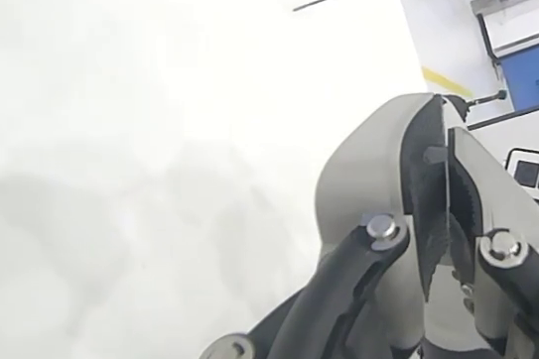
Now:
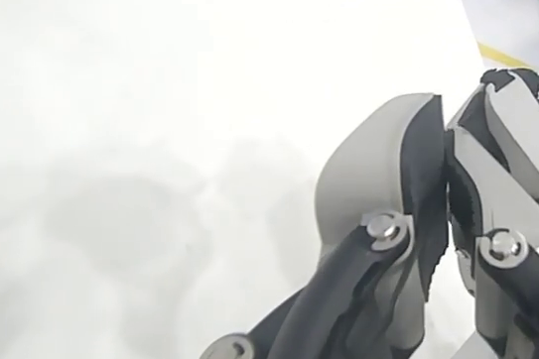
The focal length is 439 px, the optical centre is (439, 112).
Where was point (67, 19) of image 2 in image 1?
[29, 19]
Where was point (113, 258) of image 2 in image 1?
[63, 263]
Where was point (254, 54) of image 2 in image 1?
[211, 64]
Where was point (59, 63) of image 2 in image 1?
[18, 63]
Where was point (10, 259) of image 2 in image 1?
out of view
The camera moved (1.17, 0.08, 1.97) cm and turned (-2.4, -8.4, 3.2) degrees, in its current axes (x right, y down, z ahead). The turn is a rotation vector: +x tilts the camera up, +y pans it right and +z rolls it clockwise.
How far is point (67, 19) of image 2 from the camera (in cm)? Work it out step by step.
Match in image 1: (29, 19)
Lens distortion: small
With the camera's turn undone = (29, 19) rotated by (2.4, 8.4, -3.2) degrees = (129, 30)
Parallax in x = 129 - 67 = 62 px
Pixels from centre = 129 - 439 = -310 px
Depth = (focal length * move right - pixels from centre * move ahead) / parallax = (439 * 1.17 - (-310) * 1.97) / 62 = (513.63 - (-610.7)) / 62 = 1124.33 / 62 = 18.1 cm
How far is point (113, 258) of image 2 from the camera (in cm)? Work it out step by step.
Match in image 1: (63, 263)
Lens distortion: small
With the camera's turn undone = (63, 263) rotated by (2.4, 8.4, -3.2) degrees = (174, 245)
Parallax in x = 174 - 113 = 61 px
Pixels from centre = 174 - 439 = -265 px
Depth = (focal length * move right - pixels from centre * move ahead) / parallax = (439 * 1.17 - (-265) * 1.97) / 61 = (513.63 - (-522.05)) / 61 = 1035.68 / 61 = 17.0 cm
